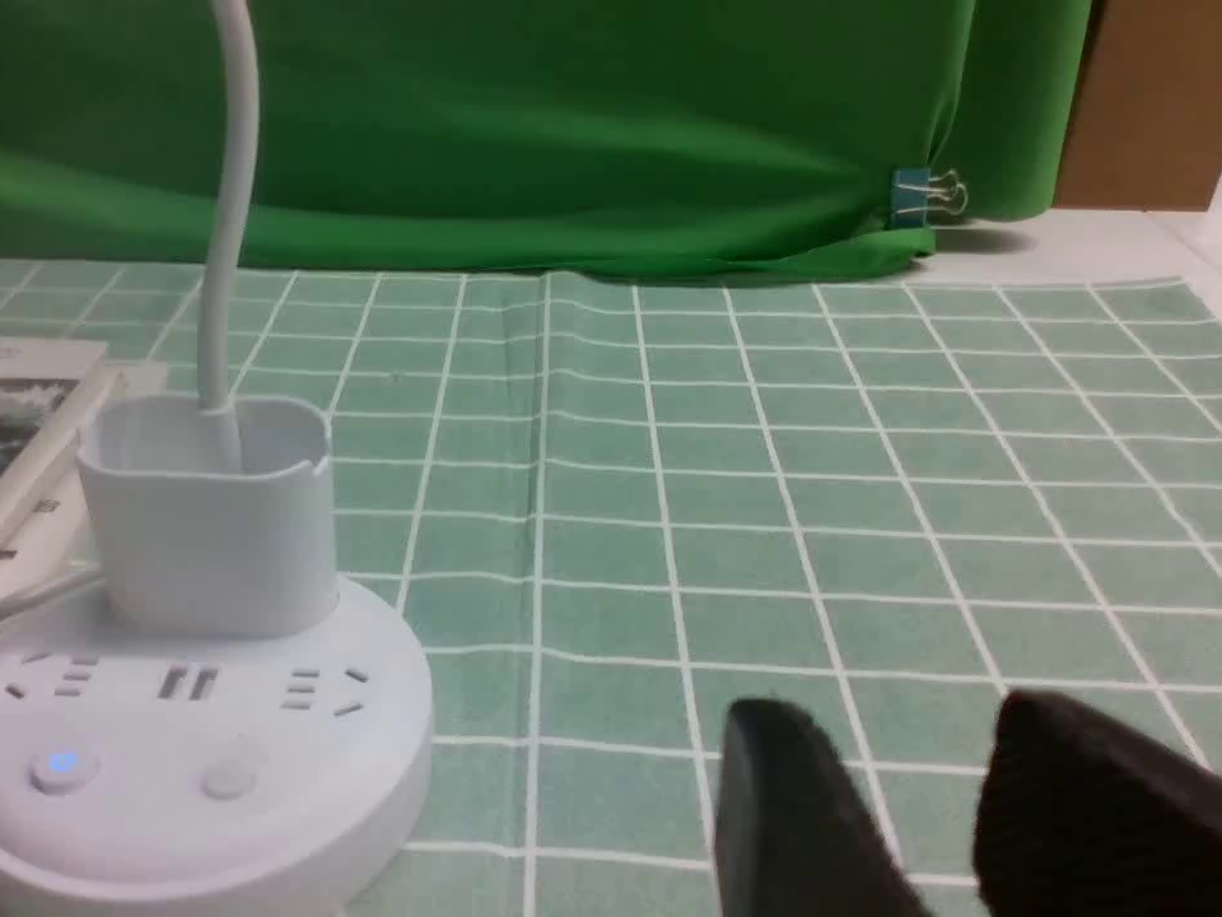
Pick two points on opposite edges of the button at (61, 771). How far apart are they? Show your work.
Physical size ≈ 1.6 cm
Edge pixels: (31, 771), (97, 771)
Apparent size = 97 − 31 = 66 px
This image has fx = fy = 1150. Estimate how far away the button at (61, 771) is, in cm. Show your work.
Distance from the camera = focal length × physical size ÷ apparent size = 1150 × 1.6 ÷ 66 = 27.9 cm
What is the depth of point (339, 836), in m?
0.28
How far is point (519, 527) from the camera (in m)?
0.43
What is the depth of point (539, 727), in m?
0.35
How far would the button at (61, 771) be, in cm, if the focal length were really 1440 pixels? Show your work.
Distance from the camera = focal length × physical size ÷ apparent size = 1440 × 1.6 ÷ 66 = 34.9 cm
